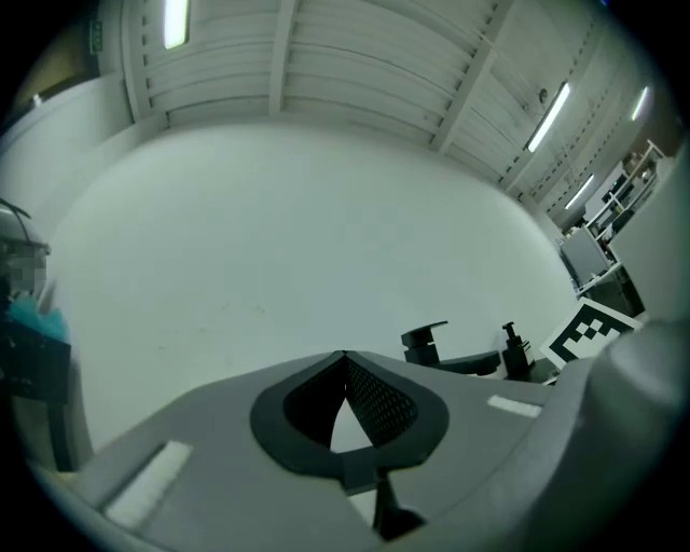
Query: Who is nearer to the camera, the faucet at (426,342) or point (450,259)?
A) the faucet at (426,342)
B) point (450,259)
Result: A
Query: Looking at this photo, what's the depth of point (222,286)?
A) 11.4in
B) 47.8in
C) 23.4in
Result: A
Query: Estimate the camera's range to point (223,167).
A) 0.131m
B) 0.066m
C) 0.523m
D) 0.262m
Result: C
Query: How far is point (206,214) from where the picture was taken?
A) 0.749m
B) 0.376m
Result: B
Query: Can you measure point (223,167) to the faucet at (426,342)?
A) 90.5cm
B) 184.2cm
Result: A
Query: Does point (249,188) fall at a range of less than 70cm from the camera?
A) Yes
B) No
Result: A
